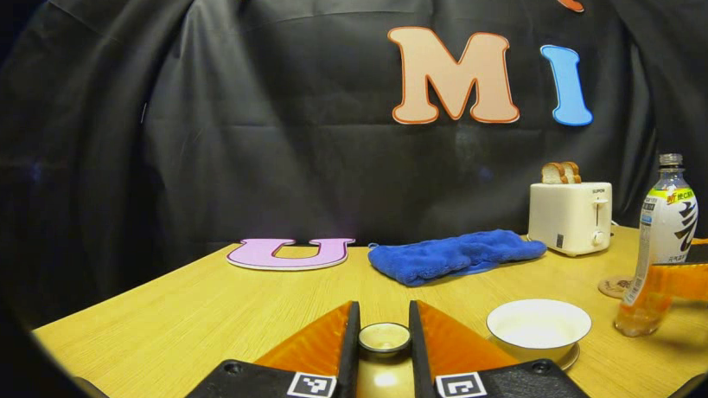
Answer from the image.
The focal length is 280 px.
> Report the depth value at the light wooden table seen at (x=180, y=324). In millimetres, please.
236
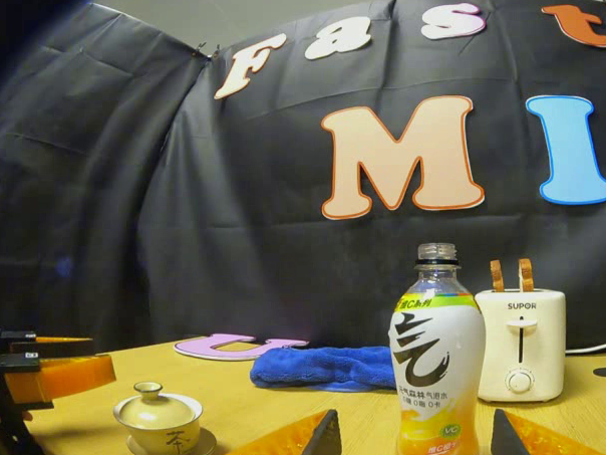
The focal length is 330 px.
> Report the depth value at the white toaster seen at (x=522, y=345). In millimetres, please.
312
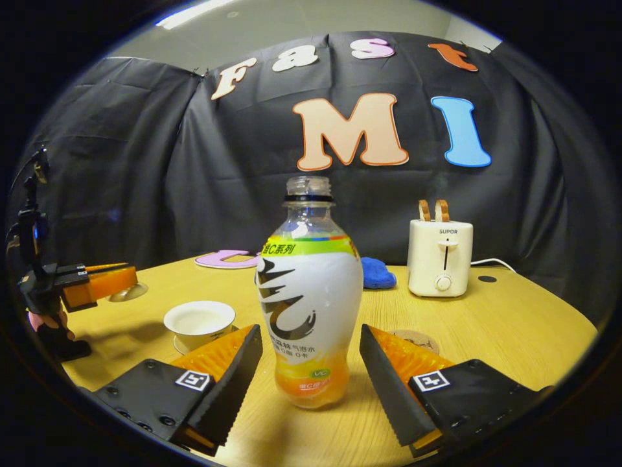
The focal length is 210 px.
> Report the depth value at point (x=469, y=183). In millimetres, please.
525
